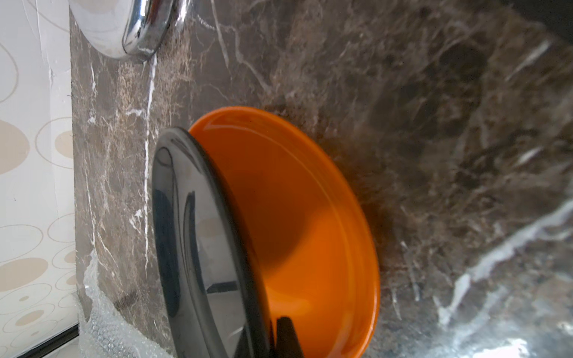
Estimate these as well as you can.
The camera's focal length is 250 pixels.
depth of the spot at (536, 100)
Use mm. 82 mm
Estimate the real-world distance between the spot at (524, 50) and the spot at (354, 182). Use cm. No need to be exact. 7 cm
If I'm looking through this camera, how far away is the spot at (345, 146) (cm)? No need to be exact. 12 cm
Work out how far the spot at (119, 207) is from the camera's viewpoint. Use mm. 299 mm
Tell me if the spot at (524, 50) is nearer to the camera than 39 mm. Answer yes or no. No
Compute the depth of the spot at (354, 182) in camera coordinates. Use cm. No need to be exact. 12 cm
